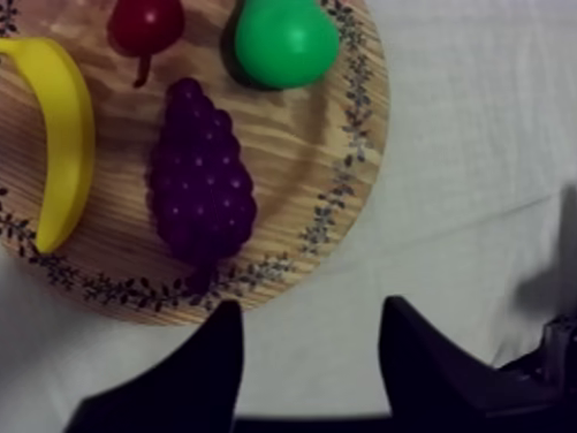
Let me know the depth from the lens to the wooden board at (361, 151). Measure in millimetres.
330 millimetres
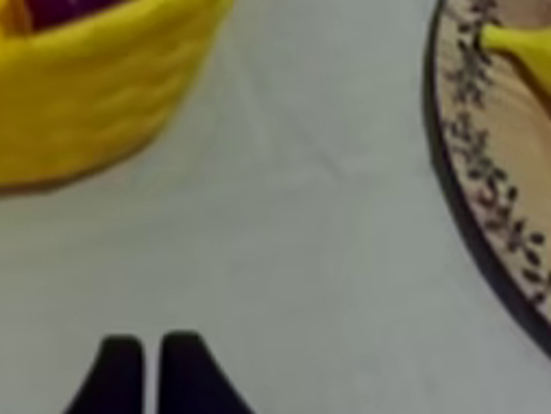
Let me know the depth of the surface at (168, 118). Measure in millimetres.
369 millimetres
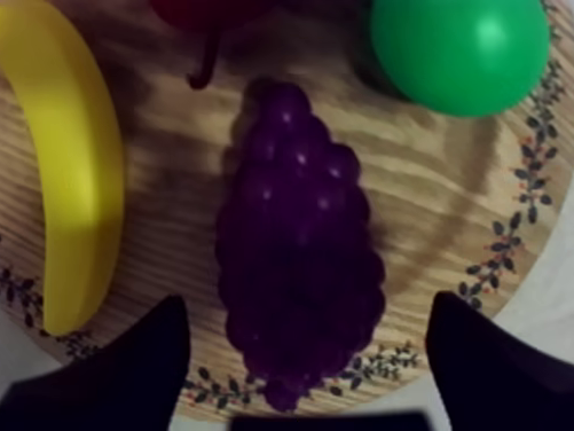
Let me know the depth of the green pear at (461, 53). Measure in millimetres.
128 millimetres
